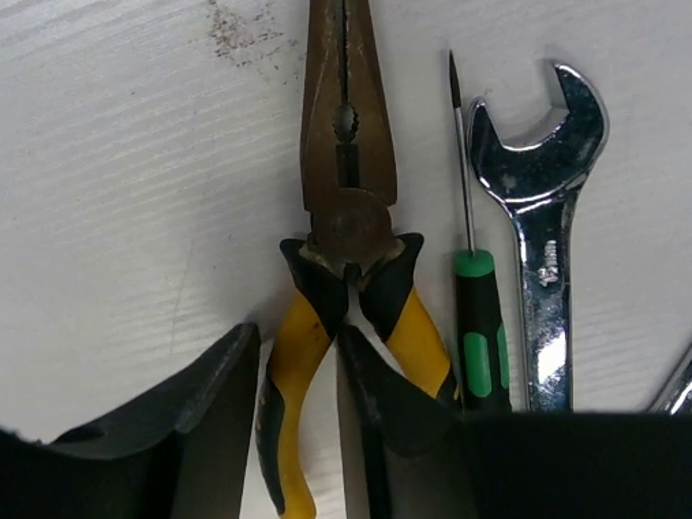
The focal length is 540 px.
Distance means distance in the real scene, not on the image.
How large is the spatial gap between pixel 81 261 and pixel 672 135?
148 mm

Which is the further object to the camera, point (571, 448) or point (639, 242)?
point (639, 242)

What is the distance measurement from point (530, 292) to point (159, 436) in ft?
0.35

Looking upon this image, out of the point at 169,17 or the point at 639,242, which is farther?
the point at 639,242

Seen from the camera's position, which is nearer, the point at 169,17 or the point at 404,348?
the point at 169,17

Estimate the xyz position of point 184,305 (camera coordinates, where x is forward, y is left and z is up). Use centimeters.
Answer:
(14.0, 4.3, -1.2)

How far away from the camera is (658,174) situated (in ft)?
0.44

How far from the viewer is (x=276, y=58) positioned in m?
0.12

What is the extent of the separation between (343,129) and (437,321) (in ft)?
0.20

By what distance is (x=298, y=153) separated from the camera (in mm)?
125

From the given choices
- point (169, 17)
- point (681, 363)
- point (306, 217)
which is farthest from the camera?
point (681, 363)

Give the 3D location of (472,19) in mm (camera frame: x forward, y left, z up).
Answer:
(116, -27, 51)

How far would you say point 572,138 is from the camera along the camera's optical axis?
0.415ft

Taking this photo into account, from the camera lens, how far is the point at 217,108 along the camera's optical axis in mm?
119

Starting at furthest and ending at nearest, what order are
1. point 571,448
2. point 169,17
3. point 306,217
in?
point 306,217 > point 169,17 > point 571,448

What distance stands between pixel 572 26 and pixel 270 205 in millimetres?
77

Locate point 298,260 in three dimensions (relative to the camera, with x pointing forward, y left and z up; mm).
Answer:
(127, 11, 0)

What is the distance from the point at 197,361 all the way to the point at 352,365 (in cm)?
3.3

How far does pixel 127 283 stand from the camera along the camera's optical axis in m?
0.14

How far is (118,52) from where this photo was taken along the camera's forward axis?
0.11 metres

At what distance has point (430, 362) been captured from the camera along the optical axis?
13.9 cm

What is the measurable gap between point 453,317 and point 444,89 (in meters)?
0.06

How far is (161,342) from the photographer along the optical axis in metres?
0.14
